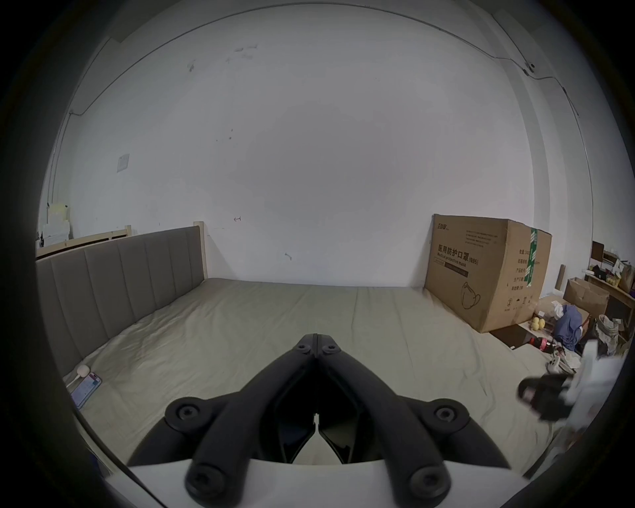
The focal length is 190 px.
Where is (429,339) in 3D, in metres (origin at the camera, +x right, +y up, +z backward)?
(0.426, -0.325, -0.586)

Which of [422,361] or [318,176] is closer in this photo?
[422,361]

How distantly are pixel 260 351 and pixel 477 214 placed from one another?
1.59m

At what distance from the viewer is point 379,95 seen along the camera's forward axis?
2.970 ft

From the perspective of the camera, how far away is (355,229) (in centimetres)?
110.5

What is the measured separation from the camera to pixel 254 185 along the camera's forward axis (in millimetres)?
1059

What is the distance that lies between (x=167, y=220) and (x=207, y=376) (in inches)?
48.42

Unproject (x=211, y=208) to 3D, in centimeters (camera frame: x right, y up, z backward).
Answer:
(-70.0, 30.4, -108.6)

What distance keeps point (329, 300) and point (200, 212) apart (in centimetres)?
100.7

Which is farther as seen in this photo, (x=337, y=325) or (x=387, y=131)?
(x=387, y=131)

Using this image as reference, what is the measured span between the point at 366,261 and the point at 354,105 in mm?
1016

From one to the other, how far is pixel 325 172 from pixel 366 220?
0.38 metres

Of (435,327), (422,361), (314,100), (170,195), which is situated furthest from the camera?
(170,195)

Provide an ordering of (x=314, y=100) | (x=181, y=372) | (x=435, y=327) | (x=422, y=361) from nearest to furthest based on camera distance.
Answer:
(x=181, y=372)
(x=422, y=361)
(x=435, y=327)
(x=314, y=100)

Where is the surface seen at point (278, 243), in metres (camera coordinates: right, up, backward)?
(-0.241, 0.070, -1.130)

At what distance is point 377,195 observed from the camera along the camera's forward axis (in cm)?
105.8

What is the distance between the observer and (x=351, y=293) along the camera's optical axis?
1.02 metres

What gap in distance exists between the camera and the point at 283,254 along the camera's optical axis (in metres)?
1.14

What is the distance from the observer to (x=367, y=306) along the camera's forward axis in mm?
872

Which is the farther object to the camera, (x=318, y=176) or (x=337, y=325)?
(x=318, y=176)

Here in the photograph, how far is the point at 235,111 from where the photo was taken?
94.6 cm

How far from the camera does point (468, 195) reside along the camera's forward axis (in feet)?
3.36

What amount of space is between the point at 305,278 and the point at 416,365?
0.83m
